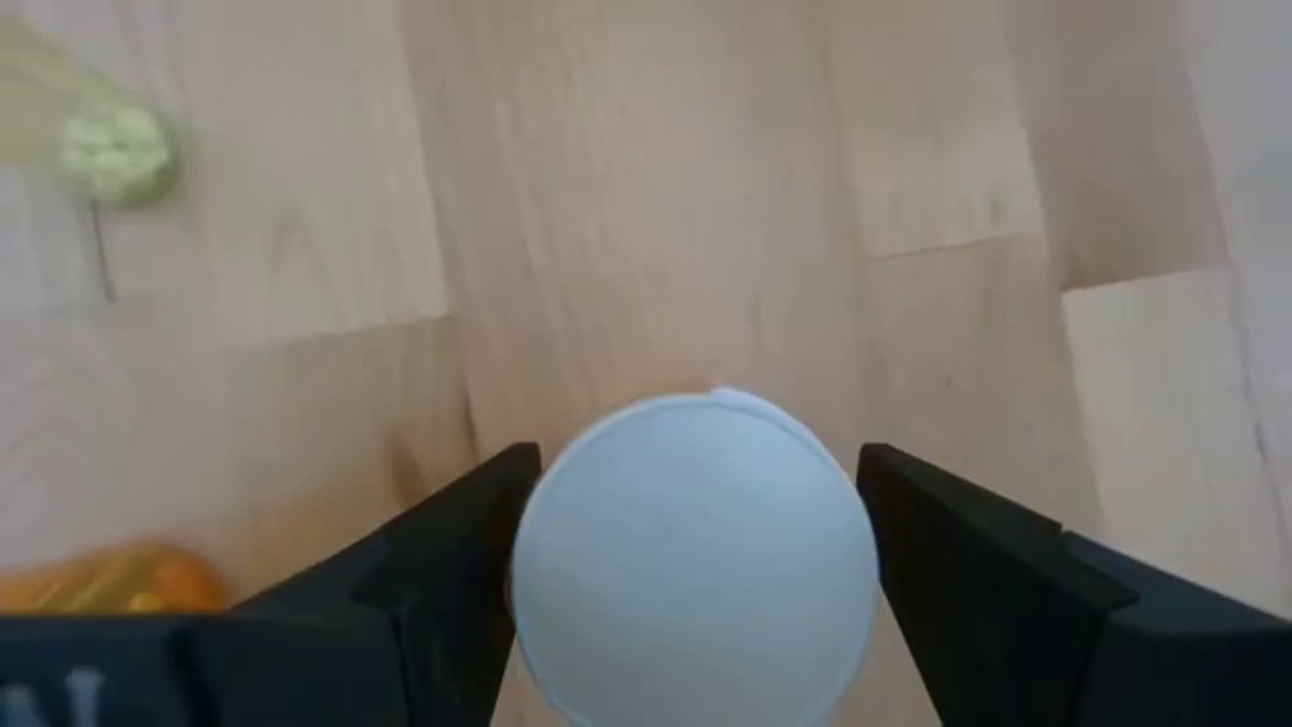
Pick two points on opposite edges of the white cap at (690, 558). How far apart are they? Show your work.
Actual size ≈ 4.4 cm
Endpoints: (515, 558), (875, 558)
Size in pixels = 875 − 515 = 360 px
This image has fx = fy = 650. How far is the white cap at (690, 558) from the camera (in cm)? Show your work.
Distance = focal length × actual size / size in pixels = 650 × 4.4 / 360 = 7.9 cm
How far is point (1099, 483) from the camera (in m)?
0.155
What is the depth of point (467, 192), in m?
0.143
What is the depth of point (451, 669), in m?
0.069
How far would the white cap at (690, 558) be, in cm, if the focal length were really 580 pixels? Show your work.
Distance = focal length × actual size / size in pixels = 580 × 4.4 / 360 = 7.1 cm
